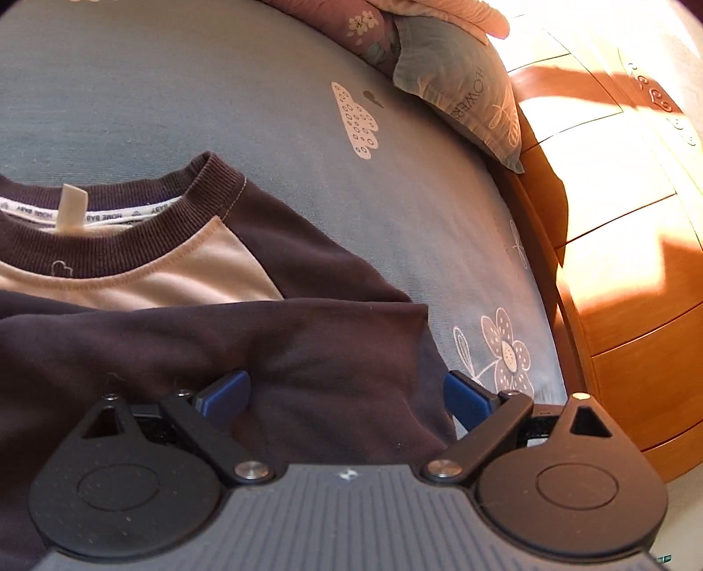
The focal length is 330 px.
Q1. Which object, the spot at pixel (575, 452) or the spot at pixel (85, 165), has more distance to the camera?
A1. The spot at pixel (85, 165)

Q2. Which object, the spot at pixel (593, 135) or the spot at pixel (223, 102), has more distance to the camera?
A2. The spot at pixel (593, 135)

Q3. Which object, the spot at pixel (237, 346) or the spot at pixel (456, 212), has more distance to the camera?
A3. The spot at pixel (456, 212)

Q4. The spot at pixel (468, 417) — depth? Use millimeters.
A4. 113mm

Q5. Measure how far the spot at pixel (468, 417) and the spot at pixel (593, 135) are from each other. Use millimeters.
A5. 850mm

